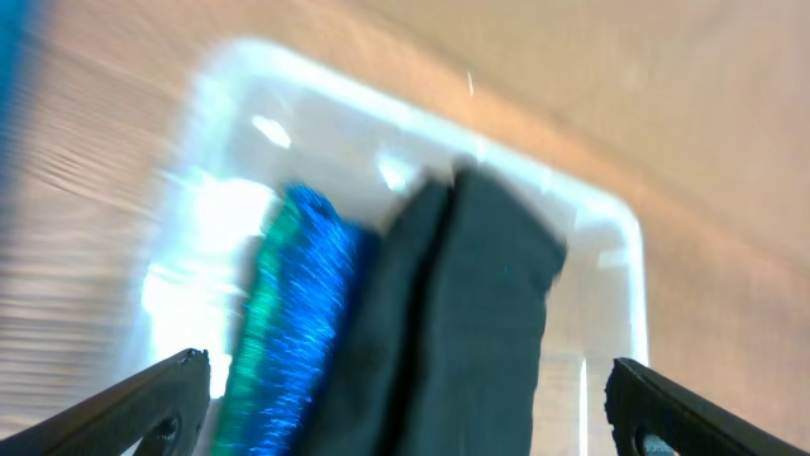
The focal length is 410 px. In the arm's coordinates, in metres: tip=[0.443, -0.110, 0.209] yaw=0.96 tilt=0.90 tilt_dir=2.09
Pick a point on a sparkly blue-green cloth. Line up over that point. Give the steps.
Sparkly blue-green cloth: pixel (317, 247)
Where the gripper would land: (264, 370)
Error right in the image ≈ 0.023 m
Error up in the image ≈ 0.077 m
Image right, in the arm's axes = (cos(yaw), sin(yaw)) = (cos(0.96), sin(0.96)) = (0.574, 0.819)
Image up, in the arm's axes = (-sin(yaw), cos(yaw)) = (-0.819, 0.574)
Move = error right × image right + error up × image up = 0.023 × (0.574, 0.819) + 0.077 × (-0.819, 0.574) = (-0.050, 0.063) m
New position = tip + move = (0.443, -0.110) + (-0.050, 0.063) = (0.393, -0.047) m
Distance to move = √((-0.050)² + 0.063²) = 0.080 m
Lined up to begin with (within 0.02 m)? 0.080 ≥ 0.02, so no
